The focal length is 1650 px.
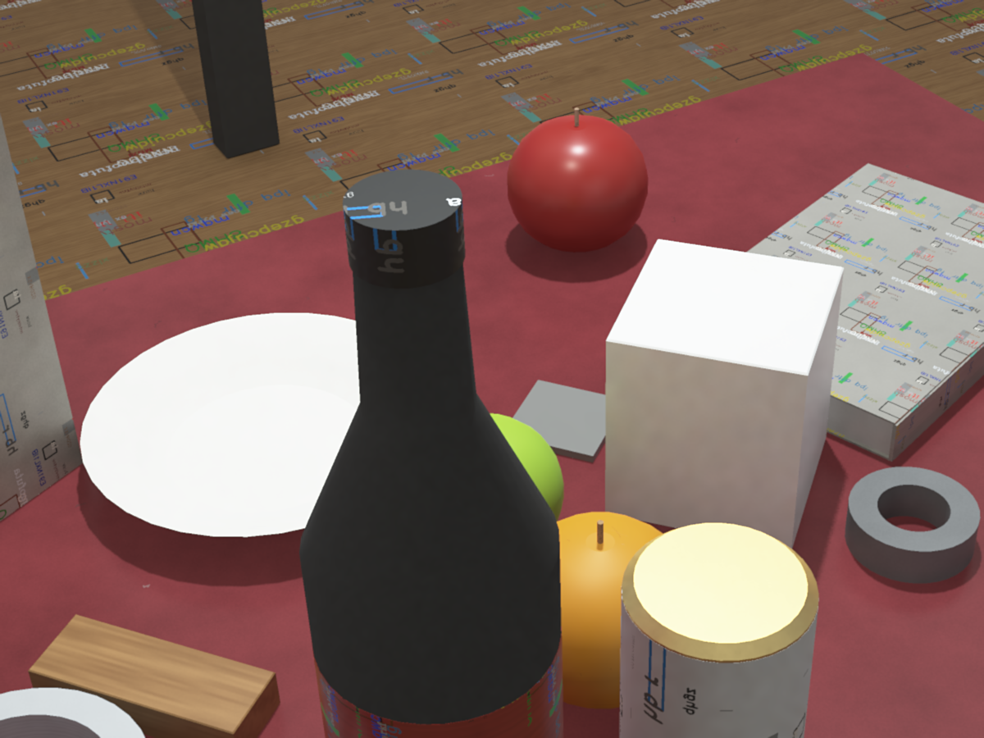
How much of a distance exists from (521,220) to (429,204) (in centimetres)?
52.6

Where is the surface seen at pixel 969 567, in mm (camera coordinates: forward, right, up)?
(730, 211, -88)

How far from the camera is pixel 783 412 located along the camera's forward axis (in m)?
0.698

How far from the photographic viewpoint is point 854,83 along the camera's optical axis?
1110mm

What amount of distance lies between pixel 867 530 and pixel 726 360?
0.104m

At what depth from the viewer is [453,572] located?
447mm

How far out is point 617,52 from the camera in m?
2.895

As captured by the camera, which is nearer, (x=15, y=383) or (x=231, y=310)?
(x=15, y=383)

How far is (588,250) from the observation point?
935 mm

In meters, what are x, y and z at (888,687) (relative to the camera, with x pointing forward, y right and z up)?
(0.674, 0.162, -0.130)

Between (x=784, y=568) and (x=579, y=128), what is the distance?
0.414 meters

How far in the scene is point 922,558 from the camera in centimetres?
71.4

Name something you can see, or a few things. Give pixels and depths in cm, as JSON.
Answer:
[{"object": "tile", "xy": [566, 419], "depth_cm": 81.9}]

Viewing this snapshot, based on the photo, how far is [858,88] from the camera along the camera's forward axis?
1103mm

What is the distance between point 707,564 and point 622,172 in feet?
1.279

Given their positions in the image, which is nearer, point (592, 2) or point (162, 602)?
point (162, 602)

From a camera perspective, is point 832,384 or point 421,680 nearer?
point 421,680

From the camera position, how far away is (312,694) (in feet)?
2.242
